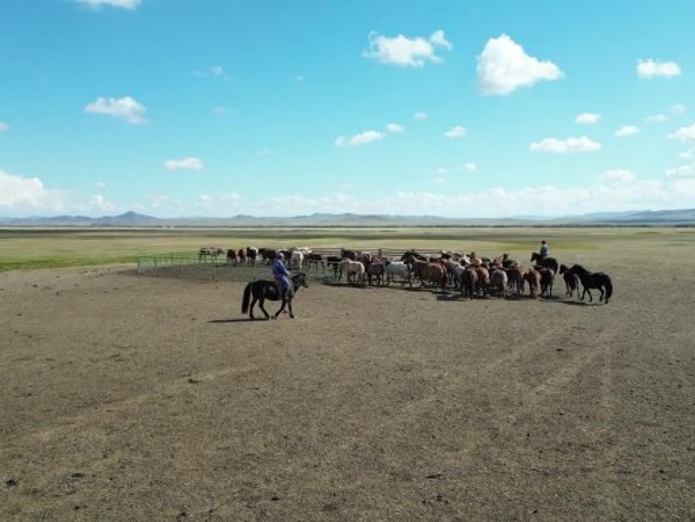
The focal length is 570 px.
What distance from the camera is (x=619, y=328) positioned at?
625 inches

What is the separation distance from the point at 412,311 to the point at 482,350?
5986 millimetres

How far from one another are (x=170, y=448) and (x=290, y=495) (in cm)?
220

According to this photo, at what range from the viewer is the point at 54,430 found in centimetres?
842

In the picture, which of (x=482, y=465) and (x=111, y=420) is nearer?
(x=482, y=465)

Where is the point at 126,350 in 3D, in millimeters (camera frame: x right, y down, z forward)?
(-5207, 2111, 13408)

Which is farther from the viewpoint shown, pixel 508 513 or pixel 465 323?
pixel 465 323

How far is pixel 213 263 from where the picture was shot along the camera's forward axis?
36078 mm

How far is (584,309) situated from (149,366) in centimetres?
1421

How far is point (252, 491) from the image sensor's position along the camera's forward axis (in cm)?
656

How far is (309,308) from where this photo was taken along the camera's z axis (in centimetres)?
1980

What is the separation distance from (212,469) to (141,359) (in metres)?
6.14

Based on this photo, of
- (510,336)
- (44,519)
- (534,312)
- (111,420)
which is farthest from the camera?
(534,312)

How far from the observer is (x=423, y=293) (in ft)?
78.8

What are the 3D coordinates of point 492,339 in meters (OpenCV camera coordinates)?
(3.66, 1.99, 14.49)

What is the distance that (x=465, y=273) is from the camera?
22.9 meters

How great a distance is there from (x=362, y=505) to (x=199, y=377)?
18.9 feet

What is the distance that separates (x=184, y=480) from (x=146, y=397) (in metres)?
3.49

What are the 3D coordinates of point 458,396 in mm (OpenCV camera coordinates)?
(1922, 2350, 9932)

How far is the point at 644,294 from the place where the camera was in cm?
2255

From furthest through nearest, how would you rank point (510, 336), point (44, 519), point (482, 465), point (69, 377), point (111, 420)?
point (510, 336)
point (69, 377)
point (111, 420)
point (482, 465)
point (44, 519)

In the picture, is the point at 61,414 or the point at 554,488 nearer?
the point at 554,488

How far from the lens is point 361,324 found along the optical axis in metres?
16.6
